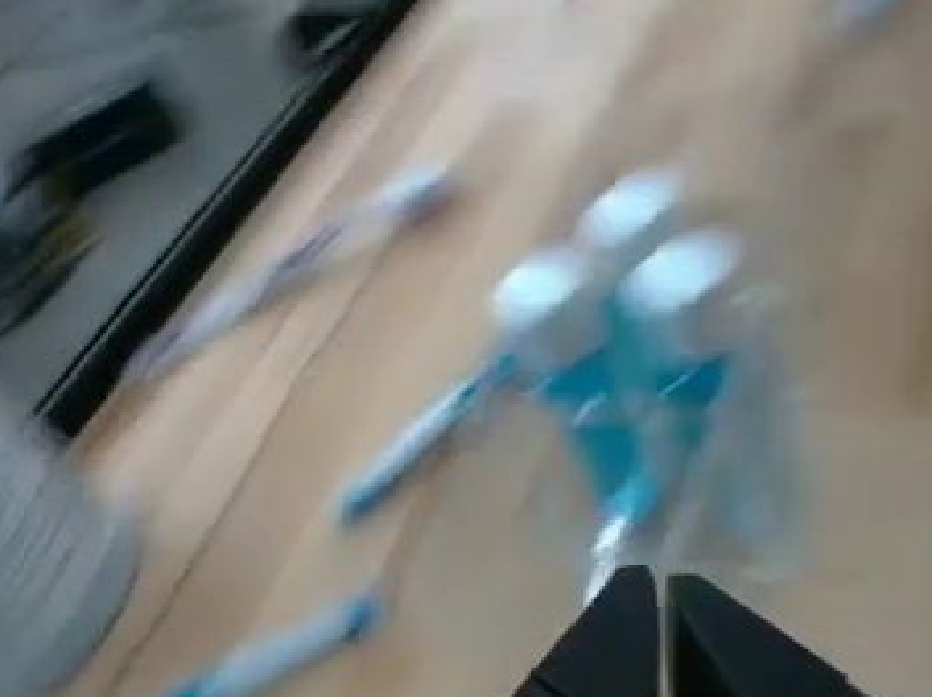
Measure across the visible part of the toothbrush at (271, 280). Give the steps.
Physical size ≈ 19.8 cm
Opposite edges: (130, 364), (453, 174)
Apparent size = sqrt((453 - 130)^2 + (364 - 174)^2) = 375 px
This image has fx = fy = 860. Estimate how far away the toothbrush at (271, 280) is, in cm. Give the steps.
Depth = focal length * physical size / apparent size = 860 * 19.8 / 375 = 45.4 cm
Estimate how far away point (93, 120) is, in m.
2.87
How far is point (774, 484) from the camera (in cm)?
26.8
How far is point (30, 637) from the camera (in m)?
0.31
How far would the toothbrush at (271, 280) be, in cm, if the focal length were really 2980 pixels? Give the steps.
Depth = focal length * physical size / apparent size = 2980 * 19.8 / 375 = 157.3 cm
